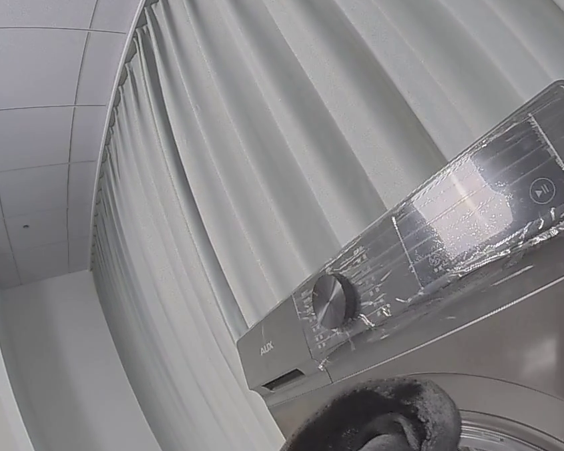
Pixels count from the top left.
The camera sees the spot at pixel (440, 321) at a depth of 0.3 meters.
The distance between the camera and the spot at pixel (413, 117) comes out to 0.8 meters.
The spot at pixel (185, 386) is at a depth of 2.2 meters.
In camera coordinates, the spot at pixel (516, 207) has a depth of 0.2 meters.
Relative to the camera, the spot at pixel (161, 92) sits at a depth of 1.9 meters.
The actual distance between the spot at pixel (516, 207) and the spot at pixel (413, 117) is close to 0.7 meters.
